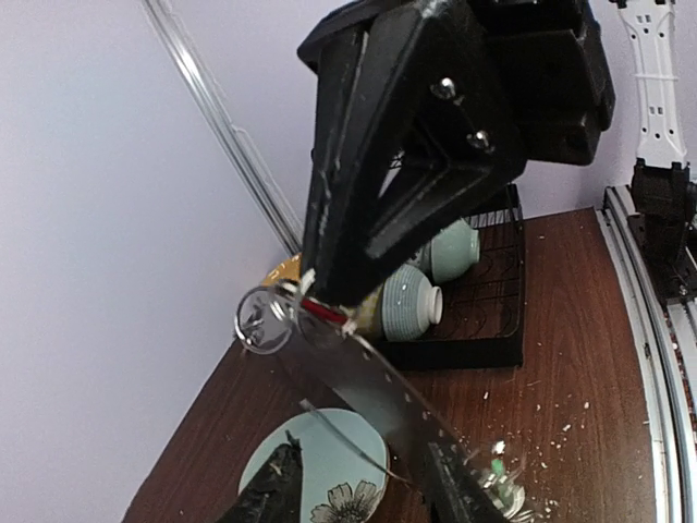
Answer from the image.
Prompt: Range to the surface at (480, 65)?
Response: 0.084 m.

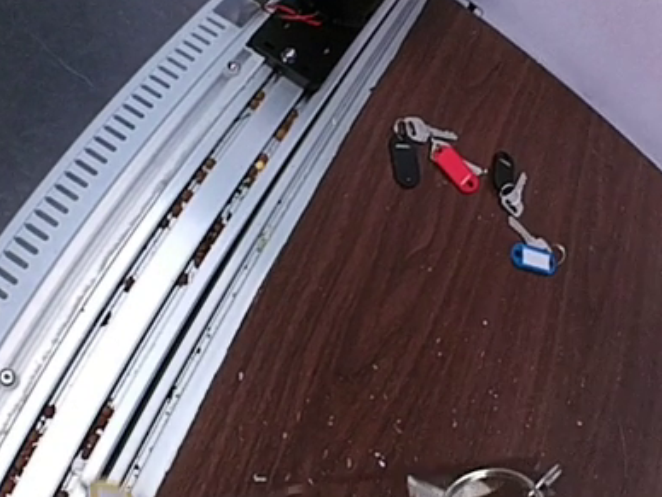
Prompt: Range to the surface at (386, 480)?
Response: 0.362 m.

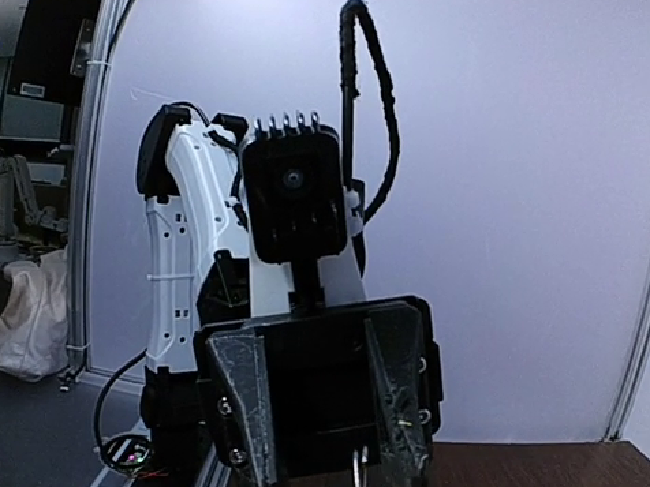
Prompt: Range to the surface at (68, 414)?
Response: 0.587 m.

